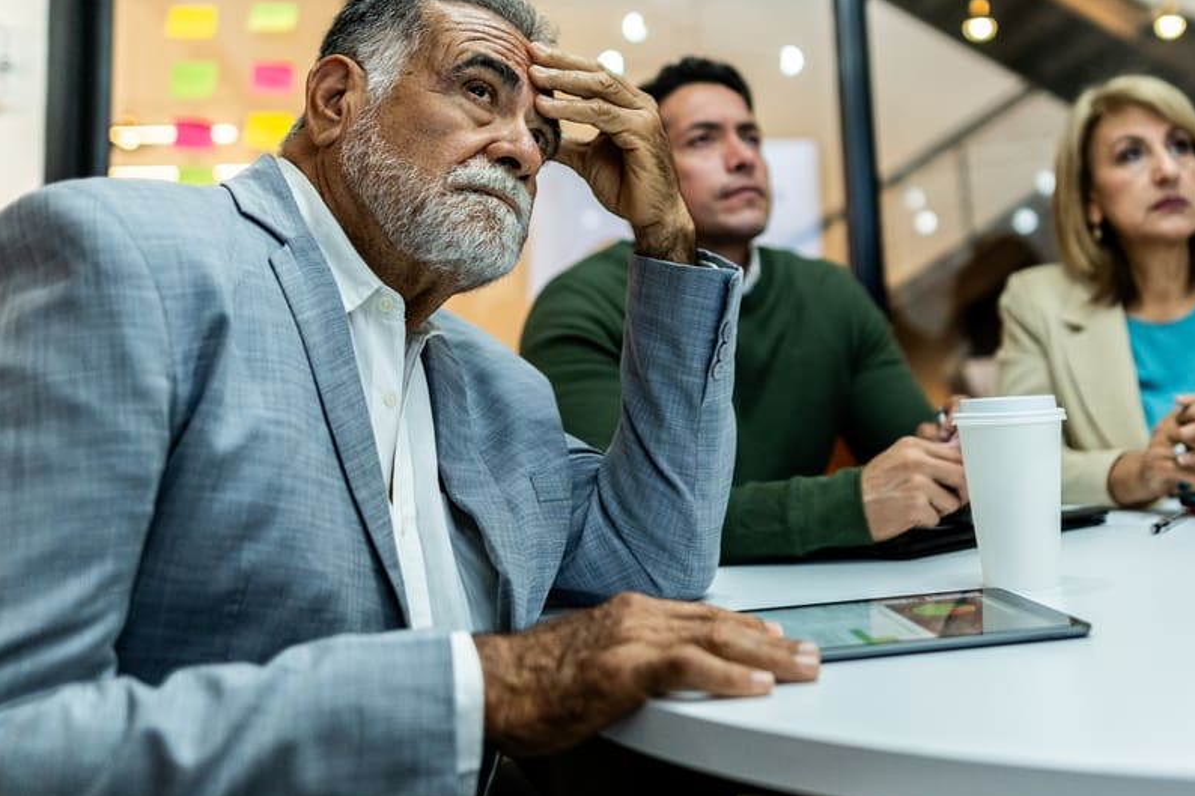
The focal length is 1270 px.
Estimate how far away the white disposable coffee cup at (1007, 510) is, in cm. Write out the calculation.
Edge pixels: (1011, 396), (1006, 591)
Actual size ≈ 16.7 cm
Size in pixels = sqrt((1011 - 1006)^2 + (591 - 396)^2) = 195 px
Depth = focal length * actual size / size in pixels = 1270 * 16.7 / 195 = 108.8 cm
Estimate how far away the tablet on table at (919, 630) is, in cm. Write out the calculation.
Edge pixels: (749, 613), (1089, 632)
Actual size ≈ 23.9 cm
Size in pixels = sqrt((1089 - 749)^2 + (632 - 613)^2) = 341 px
Depth = focal length * actual size / size in pixels = 1270 * 23.9 / 341 = 89.0 cm
